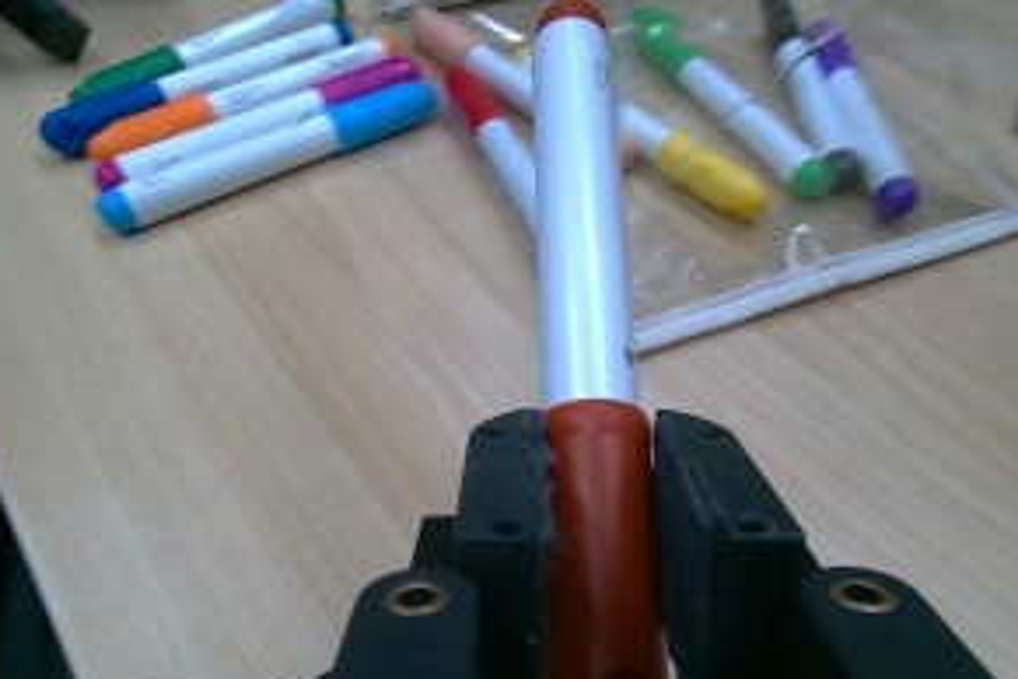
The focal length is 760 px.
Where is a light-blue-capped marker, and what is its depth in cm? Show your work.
Location: (362, 120)
Edge pixels: (102, 218), (433, 94)
Size in pixels = √((433 − 102)² + (218 − 94)²) = 353 px
Physical size ≈ 13.3 cm
Depth = focal length × physical size / size in pixels = 760 × 13.3 / 353 = 28.6 cm
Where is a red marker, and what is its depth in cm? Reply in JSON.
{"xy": [603, 638], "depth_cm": 8.4}
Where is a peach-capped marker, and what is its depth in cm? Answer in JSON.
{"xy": [197, 110], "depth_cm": 29.2}
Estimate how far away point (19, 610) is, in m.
0.272
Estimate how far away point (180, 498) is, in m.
0.207
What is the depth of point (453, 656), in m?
0.060
